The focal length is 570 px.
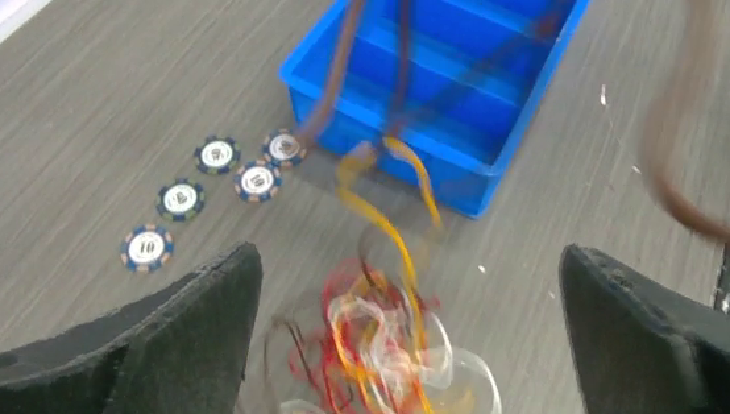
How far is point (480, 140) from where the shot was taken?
1.719ft

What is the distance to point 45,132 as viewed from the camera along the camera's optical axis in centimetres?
54.1

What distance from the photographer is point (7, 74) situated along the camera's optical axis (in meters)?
0.572

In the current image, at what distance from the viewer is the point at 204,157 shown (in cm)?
52.7

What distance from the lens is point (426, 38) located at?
23.12 inches

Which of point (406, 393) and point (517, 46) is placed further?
point (517, 46)

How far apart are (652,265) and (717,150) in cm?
15.4

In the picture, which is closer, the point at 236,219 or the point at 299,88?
the point at 299,88

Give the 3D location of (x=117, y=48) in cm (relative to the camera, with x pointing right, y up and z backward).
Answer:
(-24.2, 15.8, -58.7)

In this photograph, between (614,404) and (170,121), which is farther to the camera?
(170,121)

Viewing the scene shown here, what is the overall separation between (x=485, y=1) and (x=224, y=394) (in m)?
0.576

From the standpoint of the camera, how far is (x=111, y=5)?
24.17 inches

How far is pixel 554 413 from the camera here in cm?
42.2

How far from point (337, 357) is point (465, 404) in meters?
0.103

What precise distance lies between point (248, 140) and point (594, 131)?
0.333 metres

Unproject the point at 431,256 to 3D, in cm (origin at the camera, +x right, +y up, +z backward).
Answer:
(5.7, -4.2, -48.2)

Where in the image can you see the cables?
(392, 363)

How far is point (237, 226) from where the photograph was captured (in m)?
0.497
